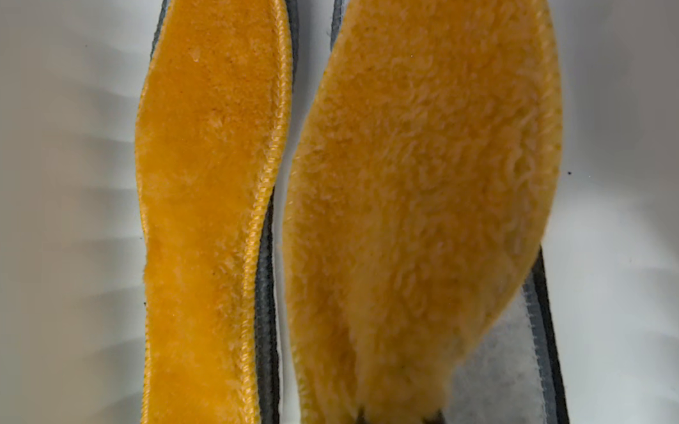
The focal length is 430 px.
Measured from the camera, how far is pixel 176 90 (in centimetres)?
19.2

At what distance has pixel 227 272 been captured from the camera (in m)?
0.180

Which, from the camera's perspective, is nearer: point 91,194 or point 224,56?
point 224,56

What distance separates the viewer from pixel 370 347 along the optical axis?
8.1 centimetres

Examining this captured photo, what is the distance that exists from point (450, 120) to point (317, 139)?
35mm

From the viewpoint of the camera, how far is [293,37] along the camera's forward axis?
7.14 inches

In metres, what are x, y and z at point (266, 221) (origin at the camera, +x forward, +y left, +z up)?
(0.186, 0.029, -0.003)

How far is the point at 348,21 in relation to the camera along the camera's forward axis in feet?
0.356

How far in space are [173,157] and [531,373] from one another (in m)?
0.159

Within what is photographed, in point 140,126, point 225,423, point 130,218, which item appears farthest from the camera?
point 130,218

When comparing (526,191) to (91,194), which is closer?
(526,191)

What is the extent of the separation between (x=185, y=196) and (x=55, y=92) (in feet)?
0.241

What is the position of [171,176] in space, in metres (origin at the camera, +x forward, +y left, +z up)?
(0.188, 0.068, 0.015)

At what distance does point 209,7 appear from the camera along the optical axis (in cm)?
18.9

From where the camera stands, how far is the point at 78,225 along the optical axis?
20.1cm

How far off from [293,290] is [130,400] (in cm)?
14.9

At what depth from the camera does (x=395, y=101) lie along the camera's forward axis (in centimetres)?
9.4

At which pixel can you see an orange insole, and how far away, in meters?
[427, 114], 0.088 meters
